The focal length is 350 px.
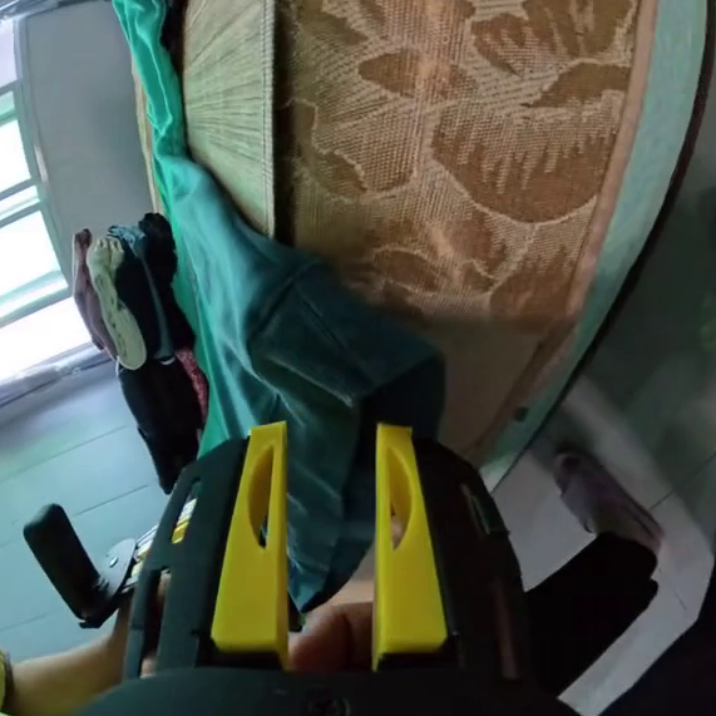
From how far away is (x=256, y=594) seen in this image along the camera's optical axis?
0.056 m

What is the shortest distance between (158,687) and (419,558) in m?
0.057

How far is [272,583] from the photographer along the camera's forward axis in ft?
0.193

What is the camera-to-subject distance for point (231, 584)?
0.058 m

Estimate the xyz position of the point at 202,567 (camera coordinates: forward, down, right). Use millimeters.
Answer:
(60, 43, -33)

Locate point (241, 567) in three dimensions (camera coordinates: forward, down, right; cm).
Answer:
(6.1, 4.3, -2.5)

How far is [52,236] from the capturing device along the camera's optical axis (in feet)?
4.772

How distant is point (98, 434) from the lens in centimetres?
162.6

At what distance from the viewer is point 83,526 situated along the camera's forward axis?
122.3 cm

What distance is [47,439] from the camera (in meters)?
1.529

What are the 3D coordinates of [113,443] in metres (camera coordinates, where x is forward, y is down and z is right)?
(1.603, 0.404, -1.350)

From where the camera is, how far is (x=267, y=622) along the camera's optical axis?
0.168 ft

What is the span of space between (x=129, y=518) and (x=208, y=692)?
1.789 meters

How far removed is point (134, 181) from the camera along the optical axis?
60.89 inches
